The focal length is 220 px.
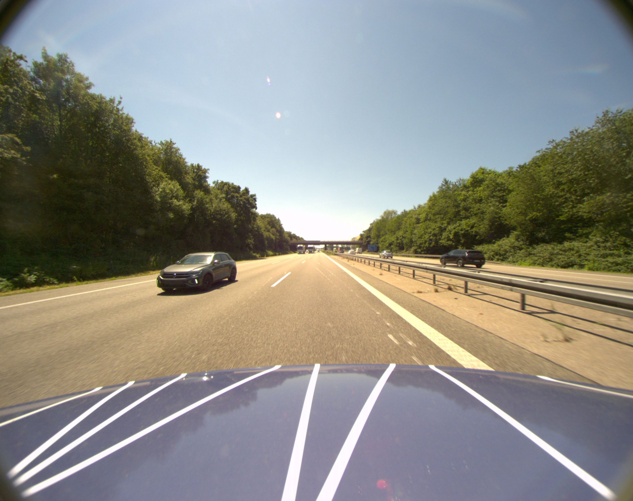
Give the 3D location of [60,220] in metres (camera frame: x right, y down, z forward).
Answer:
(-17.10, -2.13, 14.75)

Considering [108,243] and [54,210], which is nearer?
[54,210]

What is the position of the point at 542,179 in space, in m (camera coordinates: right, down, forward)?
(29.90, -9.73, 29.52)

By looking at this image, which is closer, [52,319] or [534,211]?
[52,319]

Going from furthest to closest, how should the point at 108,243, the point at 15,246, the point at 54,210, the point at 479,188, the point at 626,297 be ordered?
the point at 479,188
the point at 108,243
the point at 54,210
the point at 15,246
the point at 626,297

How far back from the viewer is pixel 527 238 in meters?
30.8

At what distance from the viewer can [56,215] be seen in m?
14.8

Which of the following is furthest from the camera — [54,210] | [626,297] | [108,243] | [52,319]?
[108,243]

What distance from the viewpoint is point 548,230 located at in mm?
28629

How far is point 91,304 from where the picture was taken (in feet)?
24.5

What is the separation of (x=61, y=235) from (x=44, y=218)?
6.84 ft

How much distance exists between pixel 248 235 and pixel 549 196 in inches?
2099

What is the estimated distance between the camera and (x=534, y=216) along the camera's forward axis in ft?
93.7

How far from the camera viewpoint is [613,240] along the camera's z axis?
21874 mm

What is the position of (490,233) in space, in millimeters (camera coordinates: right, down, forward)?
(29224, -3269, 37693)

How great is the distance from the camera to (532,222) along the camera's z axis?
102 ft

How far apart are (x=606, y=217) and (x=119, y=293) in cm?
4027

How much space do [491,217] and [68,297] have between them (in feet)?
160

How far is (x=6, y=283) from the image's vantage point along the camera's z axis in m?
10.7

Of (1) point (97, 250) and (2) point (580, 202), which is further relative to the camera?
(2) point (580, 202)

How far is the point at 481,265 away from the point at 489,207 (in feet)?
94.8

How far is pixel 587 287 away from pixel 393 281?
7955mm

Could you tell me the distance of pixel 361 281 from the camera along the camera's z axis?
433 inches
